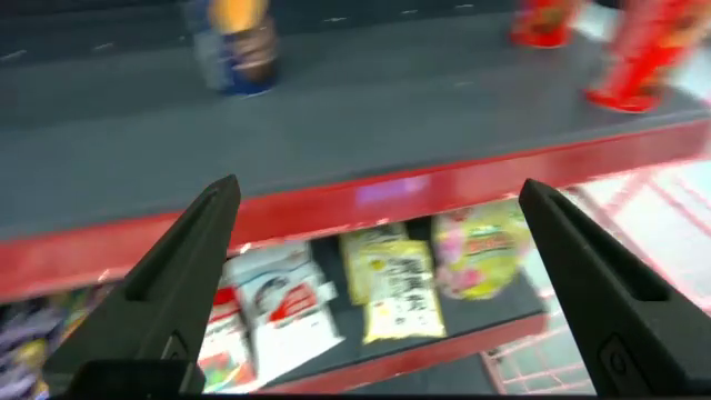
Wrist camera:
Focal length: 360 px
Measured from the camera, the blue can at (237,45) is 337 mm away.
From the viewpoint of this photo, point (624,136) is 325 mm away.
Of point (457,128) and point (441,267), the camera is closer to point (457,128).
